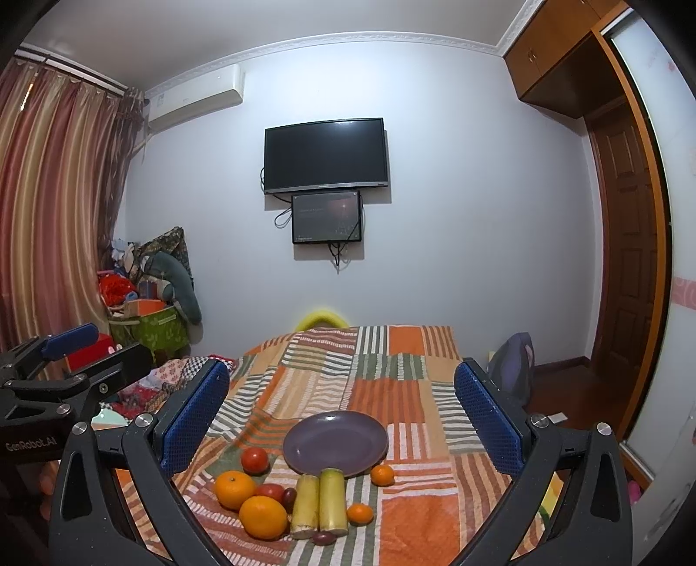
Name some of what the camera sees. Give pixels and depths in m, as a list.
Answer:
- small mandarins [360, 513]: 0.256 m

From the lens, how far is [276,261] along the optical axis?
5.259ft

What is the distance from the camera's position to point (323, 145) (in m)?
1.404

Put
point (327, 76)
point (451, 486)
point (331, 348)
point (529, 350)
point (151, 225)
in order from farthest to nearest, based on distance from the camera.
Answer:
point (151, 225), point (327, 76), point (529, 350), point (331, 348), point (451, 486)

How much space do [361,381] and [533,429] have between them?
643 mm

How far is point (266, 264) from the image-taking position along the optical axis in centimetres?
161.1

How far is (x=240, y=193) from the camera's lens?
156.1 centimetres

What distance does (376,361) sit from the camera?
75.8 cm

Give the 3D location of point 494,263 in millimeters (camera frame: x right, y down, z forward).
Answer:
(964, -161, 1479)

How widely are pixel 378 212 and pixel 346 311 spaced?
2.009 ft

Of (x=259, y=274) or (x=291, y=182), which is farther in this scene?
(x=259, y=274)

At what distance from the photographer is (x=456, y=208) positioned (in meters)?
1.456

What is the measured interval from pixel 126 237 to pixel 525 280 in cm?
302.9

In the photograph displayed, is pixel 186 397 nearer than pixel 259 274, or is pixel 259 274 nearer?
pixel 186 397

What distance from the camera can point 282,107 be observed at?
1449 millimetres

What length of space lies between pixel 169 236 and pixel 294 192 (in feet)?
2.986

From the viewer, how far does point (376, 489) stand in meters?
0.319

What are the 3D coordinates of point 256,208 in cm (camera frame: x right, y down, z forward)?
(-51.7, -50.1, 156.6)
